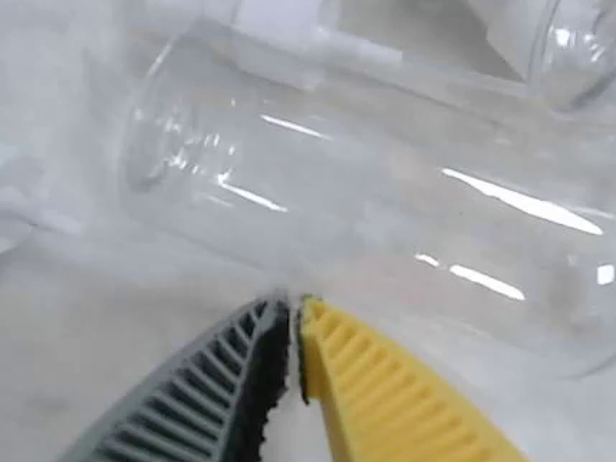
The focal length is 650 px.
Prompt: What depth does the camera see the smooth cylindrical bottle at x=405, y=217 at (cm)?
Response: 15.4cm.

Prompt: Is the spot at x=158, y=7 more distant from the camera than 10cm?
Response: yes

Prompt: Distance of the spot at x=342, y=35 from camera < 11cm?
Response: no

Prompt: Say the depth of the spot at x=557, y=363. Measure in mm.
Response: It's 146mm away.

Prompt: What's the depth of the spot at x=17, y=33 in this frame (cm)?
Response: Close to 16.8cm.

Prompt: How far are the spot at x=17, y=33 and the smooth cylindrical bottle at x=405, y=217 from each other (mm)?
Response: Estimated: 110mm.

